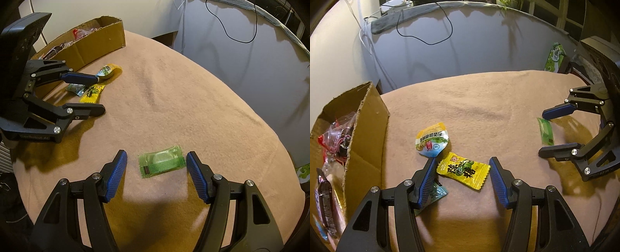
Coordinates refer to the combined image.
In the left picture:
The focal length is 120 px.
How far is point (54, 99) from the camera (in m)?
0.155
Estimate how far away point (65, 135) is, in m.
0.128
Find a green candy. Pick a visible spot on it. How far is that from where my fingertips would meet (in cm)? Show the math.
Where the fingertips would meet: pixel (156, 155), depth ≈ 12.9 cm
Green candy: pixel (161, 162), depth ≈ 11.5 cm
Ahead = object depth − fingertip depth = 11.5 − 12.9 = -1.4 cm
Right of the fingertips ≈ 0.5 cm
Down from the fingertips ≈ 0.2 cm
Total distance = √(ahead² + right² + down²) = √((-1.4)² + 0.5² + 0.2²) = 1.5 cm
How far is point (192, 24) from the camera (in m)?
0.433
